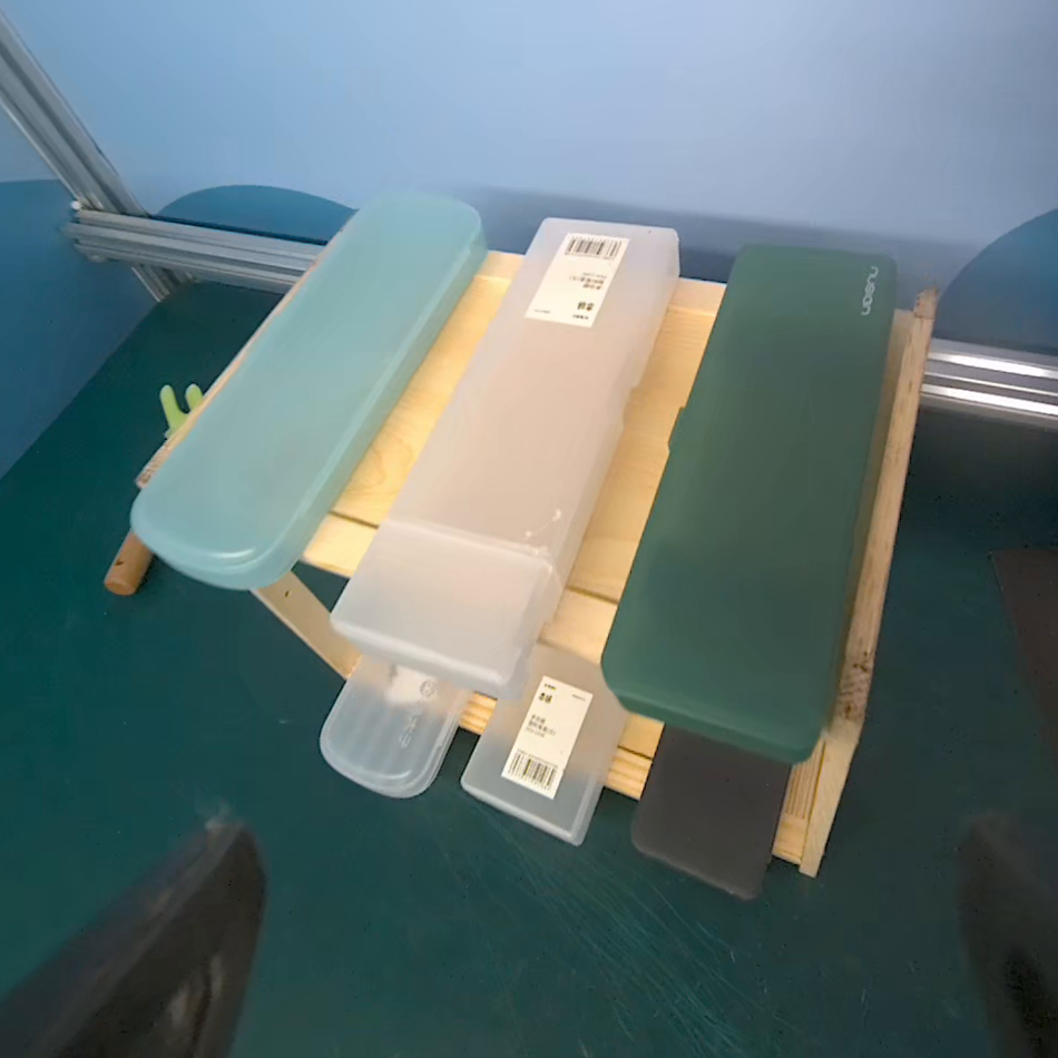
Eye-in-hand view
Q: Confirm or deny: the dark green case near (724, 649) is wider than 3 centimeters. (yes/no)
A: Yes.
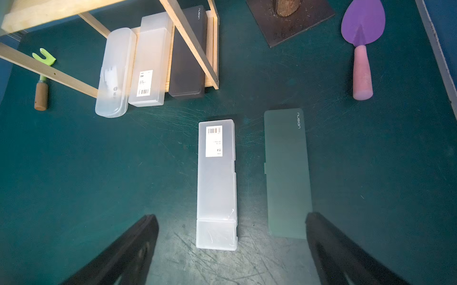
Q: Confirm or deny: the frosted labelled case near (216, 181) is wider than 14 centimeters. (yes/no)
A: No.
